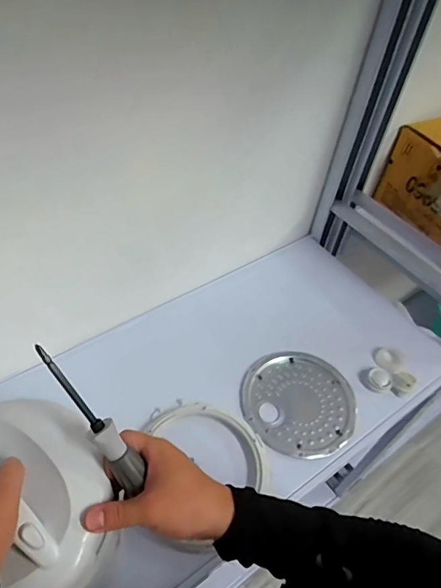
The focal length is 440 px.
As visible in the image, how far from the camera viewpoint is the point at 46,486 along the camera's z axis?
41.6 centimetres

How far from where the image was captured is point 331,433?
71.7 cm

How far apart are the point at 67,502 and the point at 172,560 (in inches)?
9.94

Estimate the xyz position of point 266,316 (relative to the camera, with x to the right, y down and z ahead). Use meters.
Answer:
(0.107, 0.053, 1.056)

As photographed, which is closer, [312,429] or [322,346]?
[312,429]

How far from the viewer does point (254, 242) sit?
39.02 inches

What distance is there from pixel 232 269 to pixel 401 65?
20.12 inches

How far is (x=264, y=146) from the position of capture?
0.847 m

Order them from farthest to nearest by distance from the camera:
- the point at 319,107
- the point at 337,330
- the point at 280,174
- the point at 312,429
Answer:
the point at 337,330
the point at 280,174
the point at 319,107
the point at 312,429

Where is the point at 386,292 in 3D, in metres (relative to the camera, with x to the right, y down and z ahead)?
(0.628, -0.006, 1.711)

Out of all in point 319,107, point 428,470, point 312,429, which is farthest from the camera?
point 428,470

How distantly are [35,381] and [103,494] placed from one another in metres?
0.421

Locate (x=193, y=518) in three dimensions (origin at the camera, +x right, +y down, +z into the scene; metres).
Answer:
(-0.024, 0.193, 0.386)

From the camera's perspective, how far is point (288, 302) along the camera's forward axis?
1.020 metres

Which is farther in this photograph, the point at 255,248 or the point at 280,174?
the point at 255,248

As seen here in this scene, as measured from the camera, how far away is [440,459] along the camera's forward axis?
1834 mm

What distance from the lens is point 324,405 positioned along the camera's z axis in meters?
0.749

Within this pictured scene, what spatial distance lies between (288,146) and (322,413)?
49.4 centimetres

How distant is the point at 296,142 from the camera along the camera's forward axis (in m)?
0.847

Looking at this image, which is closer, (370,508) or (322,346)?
(322,346)

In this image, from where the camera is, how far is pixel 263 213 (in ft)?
3.097

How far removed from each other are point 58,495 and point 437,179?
964 mm

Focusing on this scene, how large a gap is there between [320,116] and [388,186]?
15.14 inches
